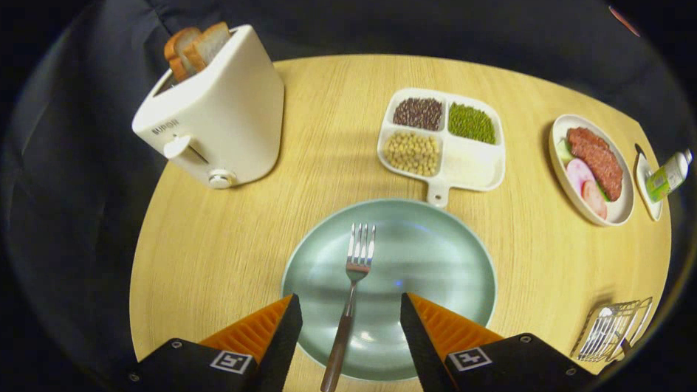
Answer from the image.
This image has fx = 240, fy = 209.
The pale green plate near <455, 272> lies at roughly two hundred nineteen millimetres from the camera.
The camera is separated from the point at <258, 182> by three hundred nine millimetres.
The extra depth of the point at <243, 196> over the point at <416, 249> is sixty-seven millimetres.
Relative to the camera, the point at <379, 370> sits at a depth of one hundred seventy-six millimetres.
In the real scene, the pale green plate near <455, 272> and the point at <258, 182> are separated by two hundred seventy millimetres, point to point.
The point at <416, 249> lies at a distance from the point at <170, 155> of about two hundred sixty-three millimetres.
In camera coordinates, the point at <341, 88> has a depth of three hundred seventy-six millimetres.
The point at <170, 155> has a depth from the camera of one hundred seventy-six millimetres.
